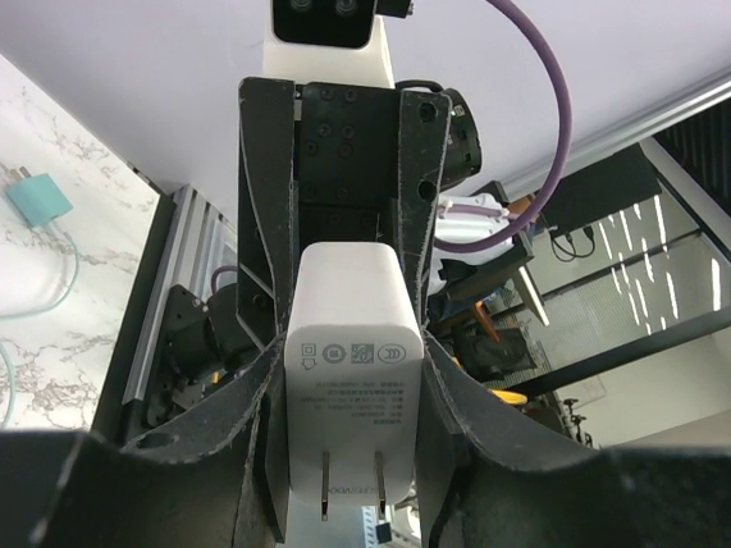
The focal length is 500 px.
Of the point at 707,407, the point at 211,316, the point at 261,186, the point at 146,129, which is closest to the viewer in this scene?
the point at 261,186

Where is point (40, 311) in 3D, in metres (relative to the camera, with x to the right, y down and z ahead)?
(-0.302, 0.035, 0.458)

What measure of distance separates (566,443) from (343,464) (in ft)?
0.22

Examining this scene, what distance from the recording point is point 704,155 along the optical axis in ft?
12.89

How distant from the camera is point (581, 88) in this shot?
734 millimetres

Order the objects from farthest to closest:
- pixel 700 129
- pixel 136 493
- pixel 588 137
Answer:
pixel 700 129 > pixel 588 137 > pixel 136 493

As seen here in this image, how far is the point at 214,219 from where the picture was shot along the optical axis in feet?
2.64

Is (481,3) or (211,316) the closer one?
(211,316)

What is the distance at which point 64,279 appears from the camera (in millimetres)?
499

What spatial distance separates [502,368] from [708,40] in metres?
3.50

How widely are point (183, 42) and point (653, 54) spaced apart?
64.2cm

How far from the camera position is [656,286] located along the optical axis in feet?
13.07

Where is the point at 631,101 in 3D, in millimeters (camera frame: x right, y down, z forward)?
(405, -262, 761)

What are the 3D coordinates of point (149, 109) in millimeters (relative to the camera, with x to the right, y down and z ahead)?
(-300, -228, 689)

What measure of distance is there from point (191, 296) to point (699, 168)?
460.7 cm

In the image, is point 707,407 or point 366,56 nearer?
point 366,56

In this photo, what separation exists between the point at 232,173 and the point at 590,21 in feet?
1.80

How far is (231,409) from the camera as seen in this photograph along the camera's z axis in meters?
0.09

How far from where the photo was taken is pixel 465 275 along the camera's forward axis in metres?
0.55

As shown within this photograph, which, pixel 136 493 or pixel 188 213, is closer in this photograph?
pixel 136 493

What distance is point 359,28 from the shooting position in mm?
208

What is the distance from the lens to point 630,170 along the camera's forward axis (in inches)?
42.12

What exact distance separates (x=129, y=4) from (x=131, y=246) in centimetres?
28.9
